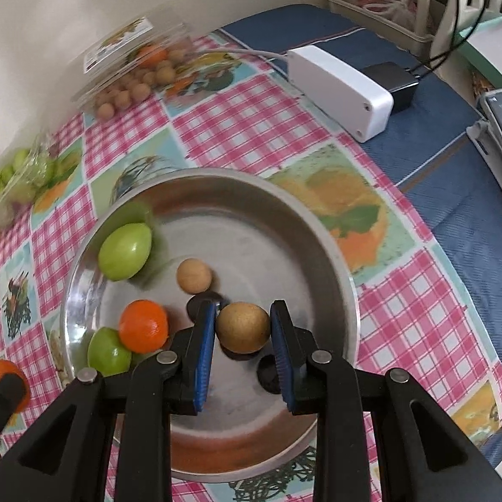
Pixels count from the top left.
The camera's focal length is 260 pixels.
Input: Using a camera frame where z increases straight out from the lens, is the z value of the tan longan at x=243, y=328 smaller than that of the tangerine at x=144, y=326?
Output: Yes.
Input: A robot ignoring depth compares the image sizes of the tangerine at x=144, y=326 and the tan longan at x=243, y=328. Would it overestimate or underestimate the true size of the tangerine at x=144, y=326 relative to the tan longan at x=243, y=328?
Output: Underestimate.
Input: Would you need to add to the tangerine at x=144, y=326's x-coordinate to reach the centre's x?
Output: Yes.
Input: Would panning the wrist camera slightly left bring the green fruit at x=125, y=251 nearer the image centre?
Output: Yes.
